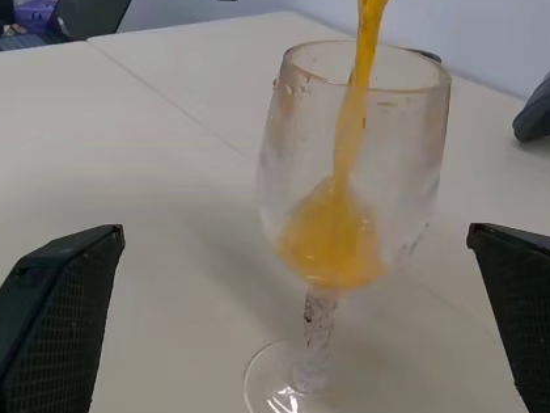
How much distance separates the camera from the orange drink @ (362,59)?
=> approximately 177 mm
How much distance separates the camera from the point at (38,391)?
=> approximately 63 mm
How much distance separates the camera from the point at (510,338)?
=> approximately 94 mm
